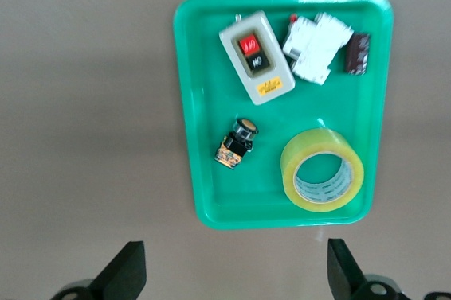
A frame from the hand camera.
> Which vertical rule-of-thirds line is the tape farther from: right or left?
Left.
> Swinging the camera right or left would put the tape farther from the centre of view. Which is it?
Left.
